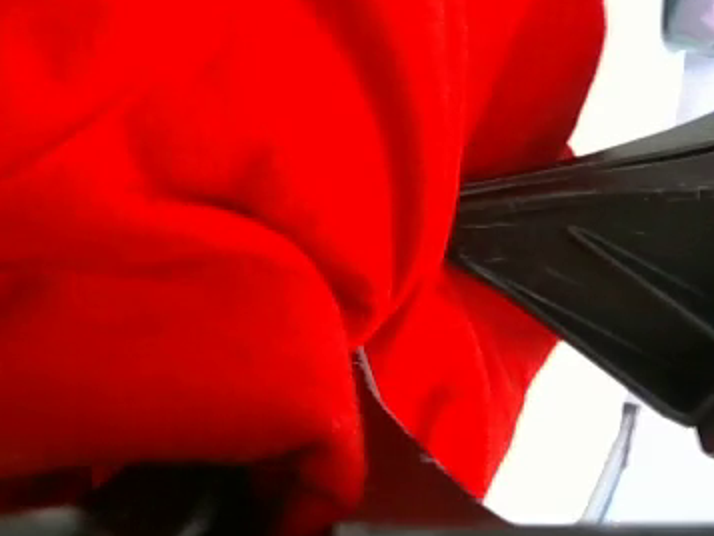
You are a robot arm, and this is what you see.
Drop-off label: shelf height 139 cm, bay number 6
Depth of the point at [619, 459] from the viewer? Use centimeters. about 81.4cm
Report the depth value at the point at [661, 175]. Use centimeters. about 17.4cm
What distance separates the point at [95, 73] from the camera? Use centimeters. about 9.8cm
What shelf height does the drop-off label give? The label gives a shelf height of 139 cm.
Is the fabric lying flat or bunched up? Bunched up in folds
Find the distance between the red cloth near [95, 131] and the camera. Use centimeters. about 10.0cm
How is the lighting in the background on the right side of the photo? It is very bright and washed out to nearly white.
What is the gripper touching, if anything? The dark gripper finger is touching red cloth.
